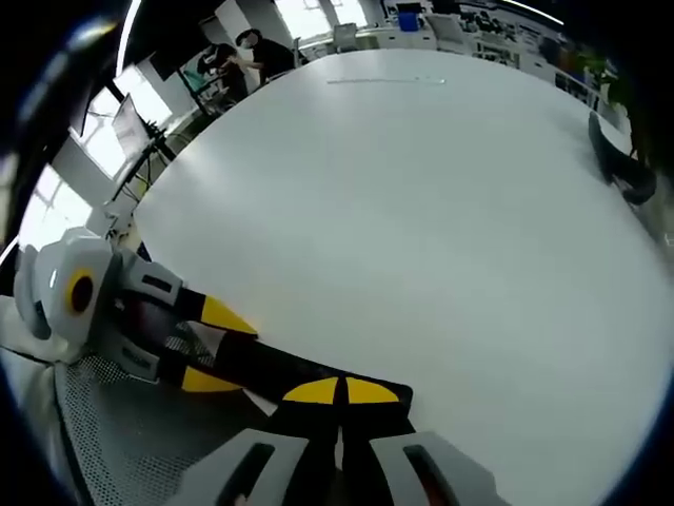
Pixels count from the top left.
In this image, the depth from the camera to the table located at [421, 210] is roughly 18 cm.
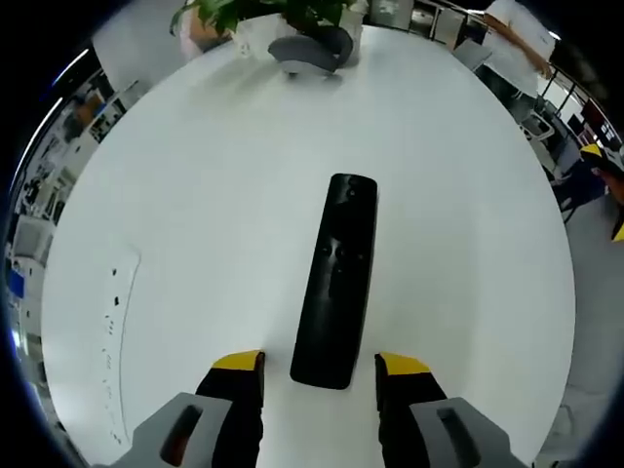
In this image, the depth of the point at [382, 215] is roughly 16 cm.
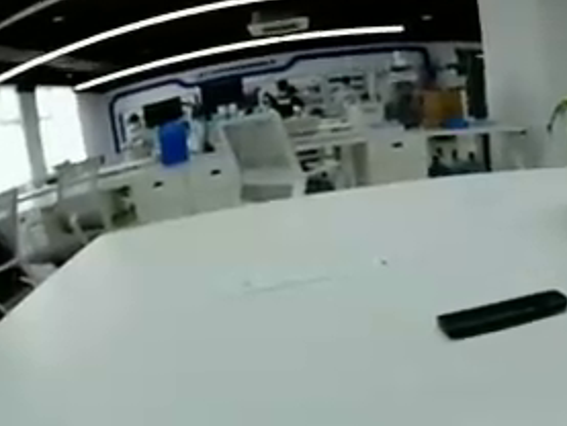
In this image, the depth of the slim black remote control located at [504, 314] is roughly 40 cm.
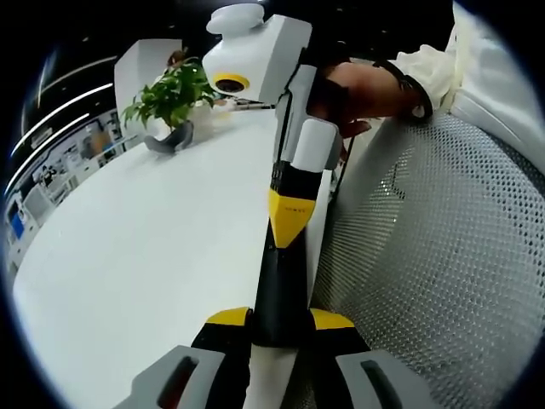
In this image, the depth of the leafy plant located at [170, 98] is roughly 40 cm.
